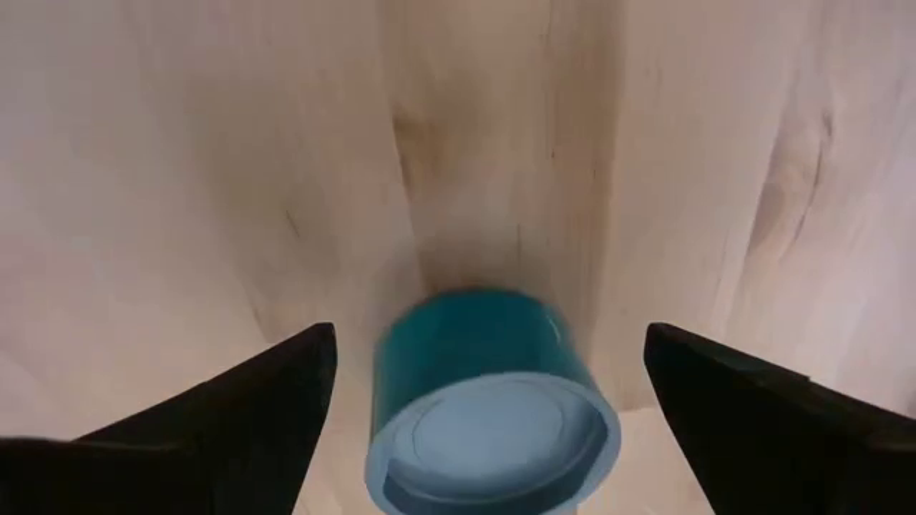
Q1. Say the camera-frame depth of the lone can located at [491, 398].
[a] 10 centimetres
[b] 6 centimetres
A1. a

